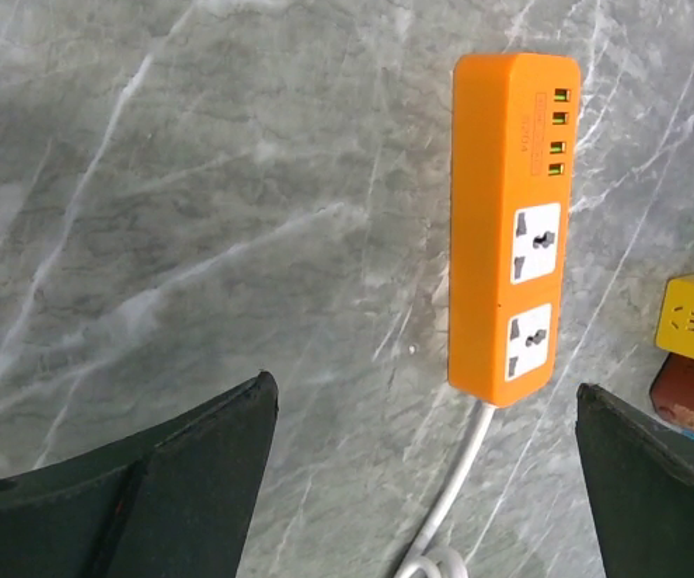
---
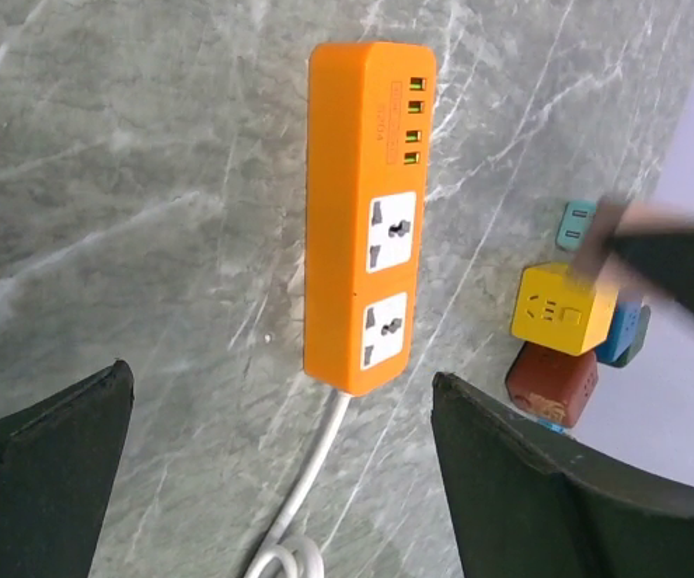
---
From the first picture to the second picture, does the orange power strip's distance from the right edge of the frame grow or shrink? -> grow
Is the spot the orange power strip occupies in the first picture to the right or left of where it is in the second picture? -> right
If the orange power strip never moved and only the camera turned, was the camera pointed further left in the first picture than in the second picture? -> yes
